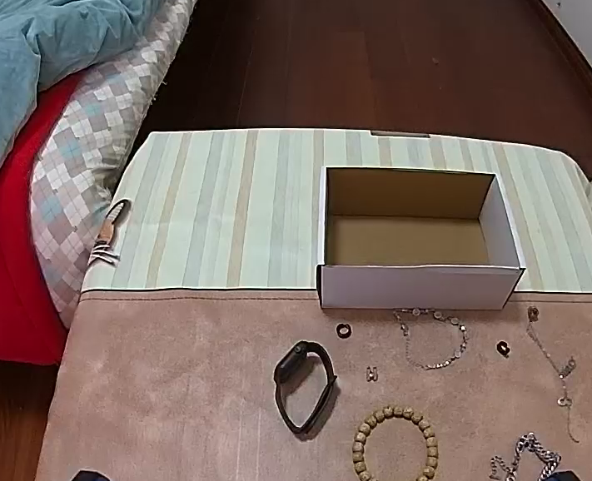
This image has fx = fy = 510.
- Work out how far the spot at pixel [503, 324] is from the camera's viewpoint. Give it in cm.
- Roughly 46.2 centimetres from the viewpoint.
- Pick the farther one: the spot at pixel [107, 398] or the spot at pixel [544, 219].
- The spot at pixel [544, 219] is more distant.
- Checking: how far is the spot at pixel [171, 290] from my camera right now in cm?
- I'd say 50.4 centimetres.
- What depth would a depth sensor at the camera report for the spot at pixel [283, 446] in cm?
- The depth is 40.0 centimetres.
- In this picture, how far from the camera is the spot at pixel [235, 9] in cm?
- Close to 183.9 centimetres.
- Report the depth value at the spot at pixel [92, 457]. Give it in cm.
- Around 39.7 centimetres.
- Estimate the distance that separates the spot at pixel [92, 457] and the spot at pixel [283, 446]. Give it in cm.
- Approximately 17.2 centimetres.
